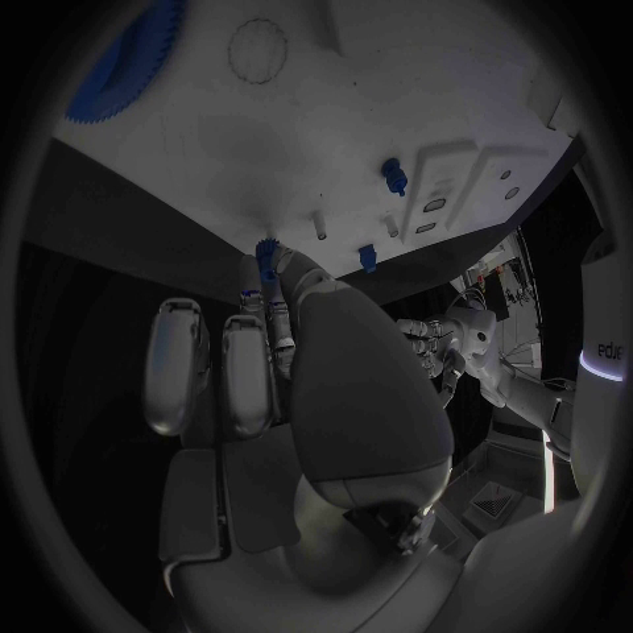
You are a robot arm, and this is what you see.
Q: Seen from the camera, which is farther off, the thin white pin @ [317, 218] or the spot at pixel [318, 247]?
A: The spot at pixel [318, 247] is the more distant one.
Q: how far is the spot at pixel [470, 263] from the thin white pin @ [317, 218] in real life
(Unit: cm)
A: It comes to 49.5 centimetres.
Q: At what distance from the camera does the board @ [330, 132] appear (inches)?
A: Roughly 3.0 inches.
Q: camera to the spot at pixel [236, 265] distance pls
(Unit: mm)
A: Close to 181 millimetres.
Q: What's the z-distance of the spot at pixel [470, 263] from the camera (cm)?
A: Estimated at 36.8 centimetres.
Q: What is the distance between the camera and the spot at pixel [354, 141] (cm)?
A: I'd estimate 8.4 centimetres.
